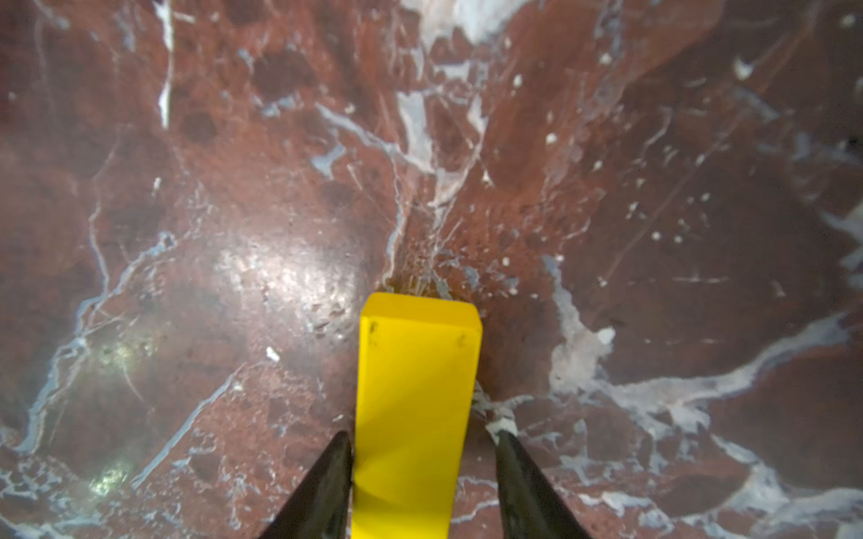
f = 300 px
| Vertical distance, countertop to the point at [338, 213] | 0.0 inches |
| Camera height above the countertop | 3.2 inches |
